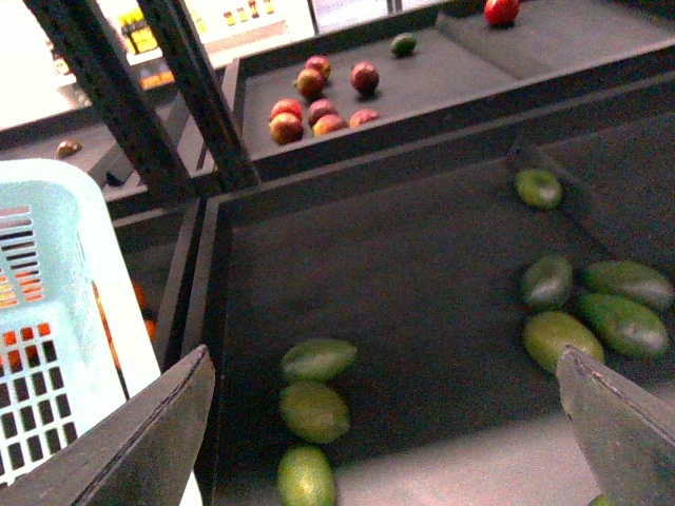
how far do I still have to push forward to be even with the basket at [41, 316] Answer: 8.8 in.
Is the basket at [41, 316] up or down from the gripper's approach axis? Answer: Down.
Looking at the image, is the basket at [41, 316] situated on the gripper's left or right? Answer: Left.
